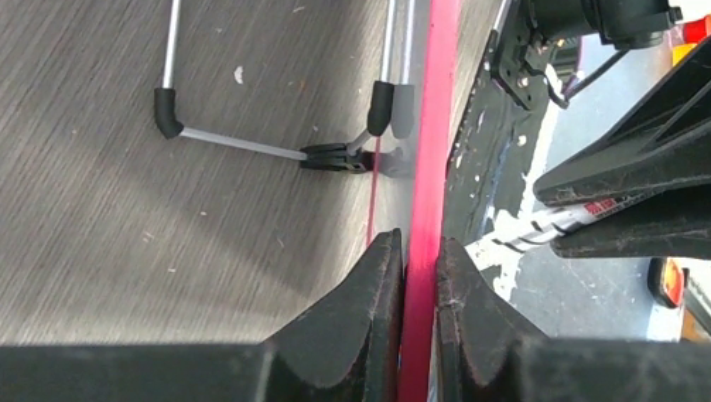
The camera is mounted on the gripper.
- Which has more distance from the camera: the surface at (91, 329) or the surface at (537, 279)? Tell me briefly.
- The more distant is the surface at (537, 279).
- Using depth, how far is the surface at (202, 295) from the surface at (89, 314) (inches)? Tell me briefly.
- 2.3 in or so.
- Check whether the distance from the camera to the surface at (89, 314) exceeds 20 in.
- No
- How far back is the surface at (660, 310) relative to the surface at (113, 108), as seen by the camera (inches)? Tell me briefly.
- Close to 19.1 in.
